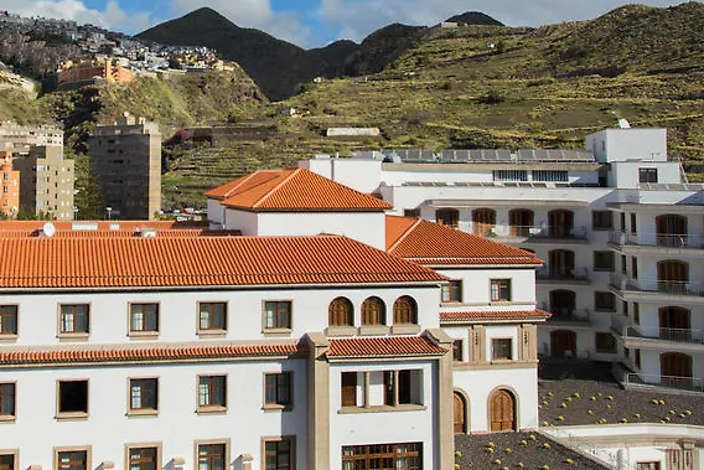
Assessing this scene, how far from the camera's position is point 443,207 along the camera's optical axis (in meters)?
43.1

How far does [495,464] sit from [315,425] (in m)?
7.16

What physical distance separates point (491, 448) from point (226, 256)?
38.0 feet

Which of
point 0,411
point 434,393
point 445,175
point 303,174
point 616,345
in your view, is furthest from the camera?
point 445,175

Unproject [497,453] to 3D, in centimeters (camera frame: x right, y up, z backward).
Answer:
(457, -715, -3050)

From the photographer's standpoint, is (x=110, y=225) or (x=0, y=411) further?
(x=110, y=225)

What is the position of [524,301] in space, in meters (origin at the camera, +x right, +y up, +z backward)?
(6.39, -2.42, -34.57)

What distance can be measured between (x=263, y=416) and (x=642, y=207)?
21229mm

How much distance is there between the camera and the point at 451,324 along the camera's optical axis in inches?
1290

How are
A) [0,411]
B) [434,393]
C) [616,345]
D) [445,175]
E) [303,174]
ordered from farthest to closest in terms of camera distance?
[445,175] → [616,345] → [303,174] → [434,393] → [0,411]

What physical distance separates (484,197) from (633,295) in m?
8.13

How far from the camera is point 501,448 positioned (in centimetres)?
3107

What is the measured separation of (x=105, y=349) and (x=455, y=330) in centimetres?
1425

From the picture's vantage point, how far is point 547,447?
31.3 metres

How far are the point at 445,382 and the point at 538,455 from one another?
17.6ft

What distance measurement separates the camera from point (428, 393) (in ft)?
88.1

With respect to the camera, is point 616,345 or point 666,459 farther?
point 616,345

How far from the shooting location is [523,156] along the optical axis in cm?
5215

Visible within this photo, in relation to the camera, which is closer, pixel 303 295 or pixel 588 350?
pixel 303 295

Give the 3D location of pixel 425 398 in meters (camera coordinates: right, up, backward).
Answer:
(2.02, -4.84, -26.84)

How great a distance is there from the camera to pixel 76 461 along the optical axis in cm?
2314

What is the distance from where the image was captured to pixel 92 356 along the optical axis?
23.0 metres

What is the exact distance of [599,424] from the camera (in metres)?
33.1
